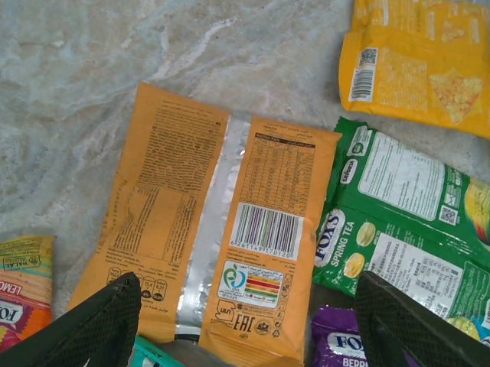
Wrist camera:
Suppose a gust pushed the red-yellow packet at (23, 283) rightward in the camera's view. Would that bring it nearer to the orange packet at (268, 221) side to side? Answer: yes
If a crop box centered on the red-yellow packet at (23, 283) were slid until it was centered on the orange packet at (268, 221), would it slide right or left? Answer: right
